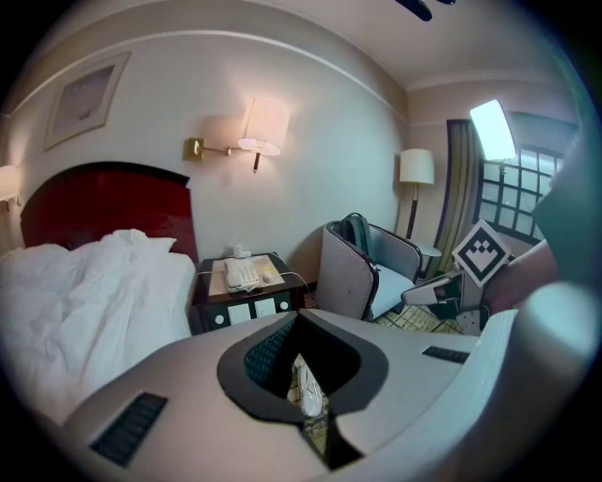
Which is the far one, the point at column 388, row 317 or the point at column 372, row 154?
That would be the point at column 372, row 154.

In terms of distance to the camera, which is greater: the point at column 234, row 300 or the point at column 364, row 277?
Probably the point at column 364, row 277.

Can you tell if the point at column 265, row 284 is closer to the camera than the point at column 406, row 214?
Yes

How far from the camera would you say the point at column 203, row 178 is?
It's about 725mm away.

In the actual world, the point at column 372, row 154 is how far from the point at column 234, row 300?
Around 1713mm, point to point.

